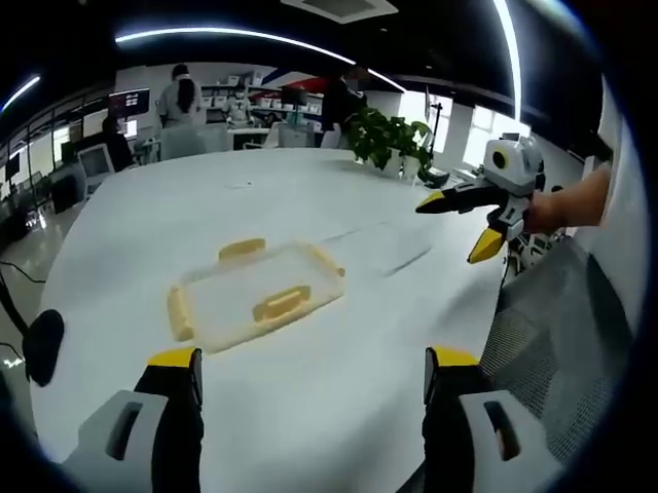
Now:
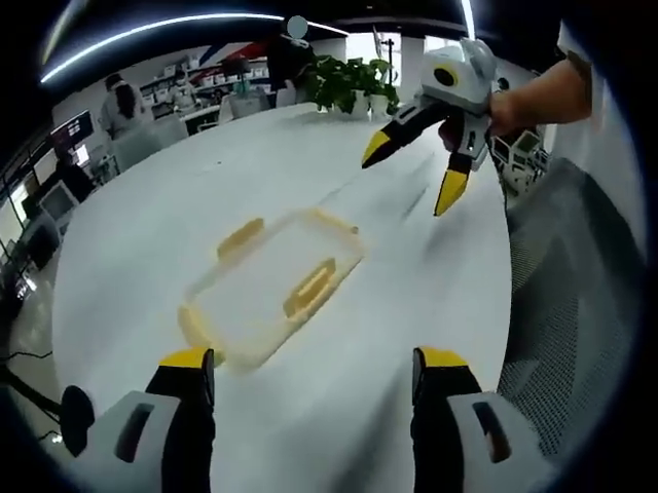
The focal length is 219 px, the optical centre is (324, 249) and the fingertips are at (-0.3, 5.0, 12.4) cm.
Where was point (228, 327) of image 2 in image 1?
[205, 315]
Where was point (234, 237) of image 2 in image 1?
[237, 247]
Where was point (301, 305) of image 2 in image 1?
[270, 315]
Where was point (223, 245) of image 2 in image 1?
[225, 251]
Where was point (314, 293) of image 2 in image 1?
[284, 309]
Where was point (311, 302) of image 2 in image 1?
[279, 316]
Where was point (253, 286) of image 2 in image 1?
[238, 290]
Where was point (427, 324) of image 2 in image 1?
[389, 363]
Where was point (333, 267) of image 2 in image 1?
[307, 294]
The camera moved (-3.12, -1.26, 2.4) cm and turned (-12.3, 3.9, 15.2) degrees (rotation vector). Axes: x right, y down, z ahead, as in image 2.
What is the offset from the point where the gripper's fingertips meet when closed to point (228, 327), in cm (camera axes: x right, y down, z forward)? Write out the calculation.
Match in image 1: (205, 315)
Lens distortion: too large to triangulate
Estimated depth ≈ 16.7 cm
Right of the camera ≈ -8.3 cm
Down from the camera ≈ 6.8 cm
Offset = (right, down, depth) − fingertips = (-8.3, 6.8, 16.7) − (-0.3, 5.0, 12.4) = (-8.0, 1.8, 4.3) cm
Between the fingers? no
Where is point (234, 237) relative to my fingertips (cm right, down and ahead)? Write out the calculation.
Match in image 1: (237, 247)
Lens distortion: small
Without the rotation = (237, 247) rotated by (12.3, -3.9, -15.2) degrees = (214, 225)
Parallax in x = 214 − 234 = -20 px
Pixels from centre = 214 − 324 = -110 px
Depth = (focal length × move right − pixels from centre × move ahead) ÷ parallax = (219 × (-3.12) − (-110) × 2.4) ÷ (-20) = (-683.28 − (-264)) ÷ (-20) = -419.28 ÷ (-20) = 21.0 cm
Right of the camera ≈ -9.1 cm
Down from the camera ≈ -1.1 cm
Offset = (right, down, depth) − fingertips = (-9.1, -1.1, 21.0) − (-0.3, 5.0, 12.4) = (-8.8, -6.1, 8.6) cm
Between the fingers? no
